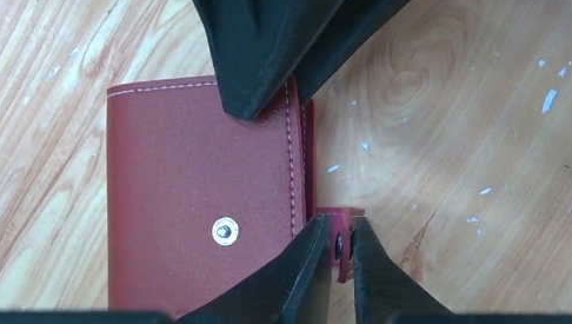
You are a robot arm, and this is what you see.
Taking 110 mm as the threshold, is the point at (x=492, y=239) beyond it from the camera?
yes

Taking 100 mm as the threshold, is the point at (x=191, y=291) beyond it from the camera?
yes

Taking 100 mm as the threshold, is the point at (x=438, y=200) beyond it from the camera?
yes

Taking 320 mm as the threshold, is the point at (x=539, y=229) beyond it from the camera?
no

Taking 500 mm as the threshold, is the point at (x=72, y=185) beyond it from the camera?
no

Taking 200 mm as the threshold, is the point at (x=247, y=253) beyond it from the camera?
no

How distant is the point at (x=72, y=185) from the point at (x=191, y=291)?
approx 77 mm

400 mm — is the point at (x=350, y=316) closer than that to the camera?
yes

